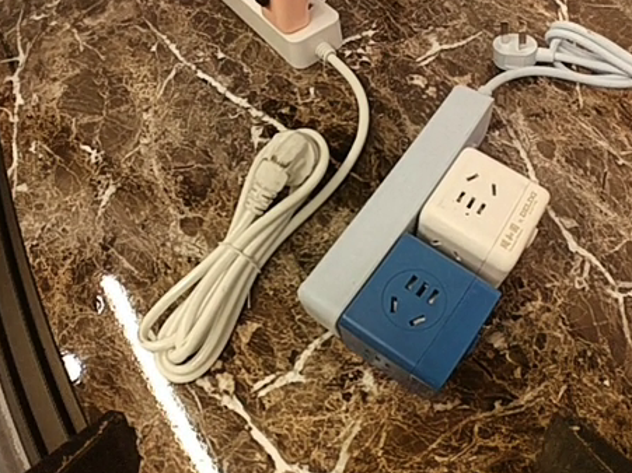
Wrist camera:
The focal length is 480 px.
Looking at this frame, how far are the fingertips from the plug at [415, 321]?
approx 5.2 in

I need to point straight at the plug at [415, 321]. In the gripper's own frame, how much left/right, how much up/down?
The in-plane displacement from the gripper axis to the plug at [415, 321] amounts to 1.4 in to the right and 2.3 in down.

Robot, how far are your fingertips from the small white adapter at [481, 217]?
Something like 6.8 in.

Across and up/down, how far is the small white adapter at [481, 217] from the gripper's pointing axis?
The gripper should go 2.9 in to the right and 1.0 in down.

